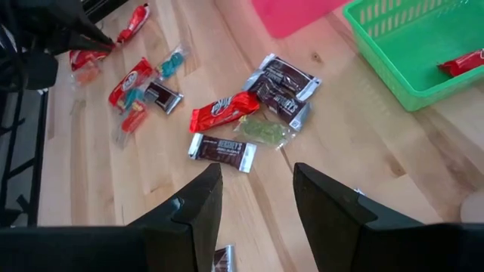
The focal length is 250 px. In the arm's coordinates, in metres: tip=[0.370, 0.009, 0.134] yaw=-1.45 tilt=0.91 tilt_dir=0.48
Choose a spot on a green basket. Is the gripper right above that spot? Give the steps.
Green basket: at (416, 33)
Going straight down, the gripper lands at: (316, 217)
Error right in the picture ~ 0.123 m
Error up in the picture ~ 0.169 m
Picture right, in the arm's axes = (cos(yaw), sin(yaw)) = (cos(-1.45), sin(-1.45)) = (0.121, -0.993)
Picture up, in the arm's axes = (-sin(yaw), cos(yaw)) = (0.993, 0.121)
Move = error right * picture right + error up * picture up = 0.123 * (0.121, -0.993) + 0.169 * (0.993, 0.121) = (0.183, -0.102) m
Goal = tip + move = (0.370, 0.009) + (0.183, -0.102) = (0.553, -0.093) m
Distance to move = sqrt(0.183**2 + (-0.102)**2) = 0.210 m
Lined up (within 0.02 m)? 0.210 >= 0.02, so no
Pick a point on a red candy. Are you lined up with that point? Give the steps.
Red candy: at (224, 112)
Going straight down, the gripper lands at: (316, 217)
Error right in the picture ~ -0.082 m
Error up in the picture ~ 0.118 m
Picture right, in the arm's axes = (cos(yaw), sin(yaw)) = (cos(-1.45), sin(-1.45)) = (0.121, -0.993)
Picture up, in the arm's axes = (-sin(yaw), cos(yaw)) = (0.993, 0.121)
Move = error right * picture right + error up * picture up = -0.082 * (0.121, -0.993) + 0.118 * (0.993, 0.121) = (0.107, 0.096) m
Goal = tip + move = (0.370, 0.009) + (0.107, 0.096) = (0.477, 0.105) m
Distance to move = sqrt(0.107**2 + 0.096**2) = 0.144 m
Lined up (within 0.02 m)? 0.144 >= 0.02, so no
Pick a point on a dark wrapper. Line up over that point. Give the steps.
Dark wrapper: at (225, 151)
Going straight down, the gripper lands at: (316, 217)
Error right in the picture ~ -0.086 m
Error up in the picture ~ 0.074 m
Picture right, in the arm's axes = (cos(yaw), sin(yaw)) = (cos(-1.45), sin(-1.45)) = (0.121, -0.993)
Picture up, in the arm's axes = (-sin(yaw), cos(yaw)) = (0.993, 0.121)
Move = error right * picture right + error up * picture up = -0.086 * (0.121, -0.993) + 0.074 * (0.993, 0.121) = (0.063, 0.094) m
Goal = tip + move = (0.370, 0.009) + (0.063, 0.094) = (0.433, 0.103) m
Distance to move = sqrt(0.063**2 + 0.094**2) = 0.113 m
Lined up already (within 0.02 m)? 0.113 >= 0.02, so no
